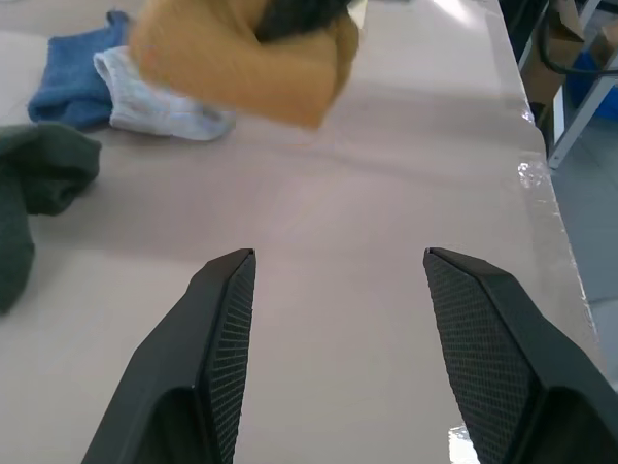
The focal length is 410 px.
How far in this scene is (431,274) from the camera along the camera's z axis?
0.329ft

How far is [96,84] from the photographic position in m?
0.286

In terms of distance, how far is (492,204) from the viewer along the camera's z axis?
255 millimetres

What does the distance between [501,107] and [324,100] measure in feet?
0.738

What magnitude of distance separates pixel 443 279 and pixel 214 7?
132 mm

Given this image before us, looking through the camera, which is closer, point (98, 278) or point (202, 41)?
point (202, 41)

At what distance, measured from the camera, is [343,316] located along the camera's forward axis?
0.641 feet

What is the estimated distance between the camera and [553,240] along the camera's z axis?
9.39 inches

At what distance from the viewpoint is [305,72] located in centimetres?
16.3

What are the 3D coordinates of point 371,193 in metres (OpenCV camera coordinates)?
(0.039, -0.024, 0.254)

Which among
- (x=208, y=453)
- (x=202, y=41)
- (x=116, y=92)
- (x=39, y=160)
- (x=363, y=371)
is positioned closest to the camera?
(x=208, y=453)

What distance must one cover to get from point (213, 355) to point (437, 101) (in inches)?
12.54

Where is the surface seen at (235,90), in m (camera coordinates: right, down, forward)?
(-0.029, -0.056, 0.159)

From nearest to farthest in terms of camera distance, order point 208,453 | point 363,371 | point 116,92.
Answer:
point 208,453 → point 363,371 → point 116,92

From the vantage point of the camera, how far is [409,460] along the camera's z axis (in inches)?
6.13

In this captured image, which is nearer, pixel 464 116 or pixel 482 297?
pixel 482 297

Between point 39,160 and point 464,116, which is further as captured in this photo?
point 464,116

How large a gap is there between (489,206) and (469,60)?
198 millimetres

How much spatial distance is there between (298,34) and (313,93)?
2.7 cm

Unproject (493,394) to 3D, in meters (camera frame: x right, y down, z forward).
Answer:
(0.031, 0.028, 0.069)

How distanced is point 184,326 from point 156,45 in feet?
0.389

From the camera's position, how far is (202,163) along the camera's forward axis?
0.864 ft

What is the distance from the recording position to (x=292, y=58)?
16.3 cm
